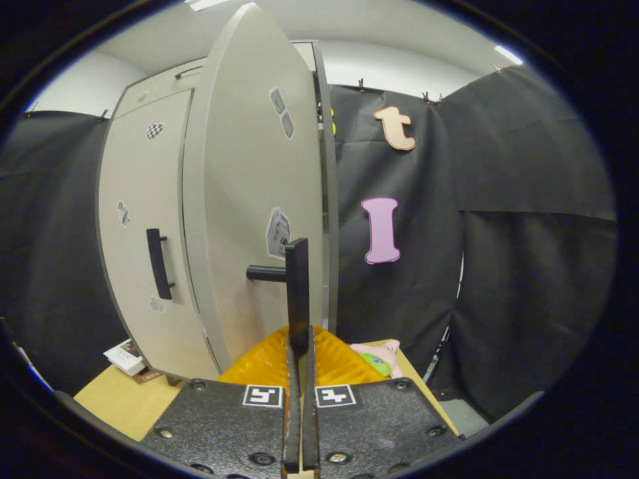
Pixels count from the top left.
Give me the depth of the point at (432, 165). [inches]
The point at (432, 165) lies at roughly 35.2 inches from the camera.
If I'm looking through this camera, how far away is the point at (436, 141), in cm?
In this image, the depth of the point at (436, 141) is roughly 87.6 centimetres.
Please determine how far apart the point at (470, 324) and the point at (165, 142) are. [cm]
The estimated distance from the point at (165, 142) to the point at (470, 324) is 140.1 centimetres.
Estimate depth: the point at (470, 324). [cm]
In this image, the depth of the point at (470, 324) is roughly 81.7 centimetres.
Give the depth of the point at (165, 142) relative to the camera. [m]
Along the camera's viewing axis, the point at (165, 142) is 0.290 metres out.
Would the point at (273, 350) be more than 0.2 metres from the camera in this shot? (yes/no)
no
